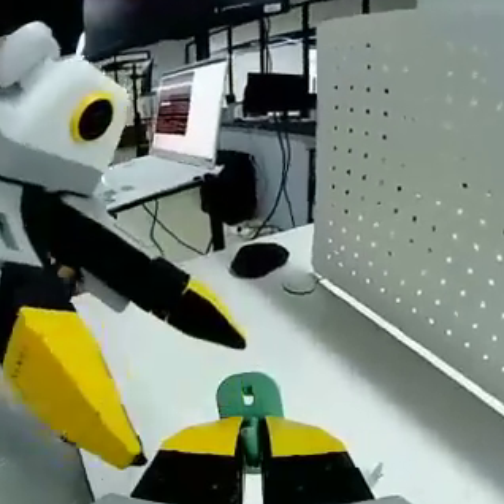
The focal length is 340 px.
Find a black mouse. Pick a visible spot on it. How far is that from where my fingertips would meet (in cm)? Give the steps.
Where the fingertips would meet: at (275, 397), depth ≈ 12.8 cm
Black mouse: at (254, 260), depth ≈ 54.5 cm
Ahead = object depth - fingertip depth = 54.5 - 12.8 = 41.7 cm
Right of the fingertips ≈ 0.0 cm
Down from the fingertips ≈ -5.5 cm
Total distance = √(ahead² + right² + down²) = √(41.7² + 0.0² + (-5.5)²) = 42.1 cm
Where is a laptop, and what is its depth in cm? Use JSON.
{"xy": [181, 160], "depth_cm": 76.2}
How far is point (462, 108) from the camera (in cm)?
23.0
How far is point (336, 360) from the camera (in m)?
0.36
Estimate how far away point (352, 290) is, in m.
0.44
